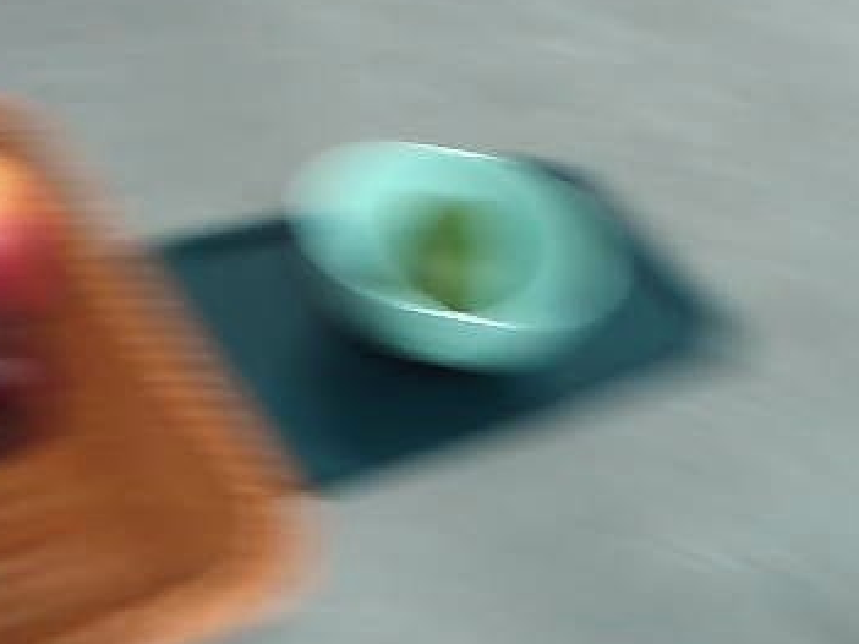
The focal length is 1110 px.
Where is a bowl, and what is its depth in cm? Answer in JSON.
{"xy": [466, 260], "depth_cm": 49.5}
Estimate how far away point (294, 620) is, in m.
0.414
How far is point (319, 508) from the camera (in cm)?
44.9
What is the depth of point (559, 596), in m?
0.440
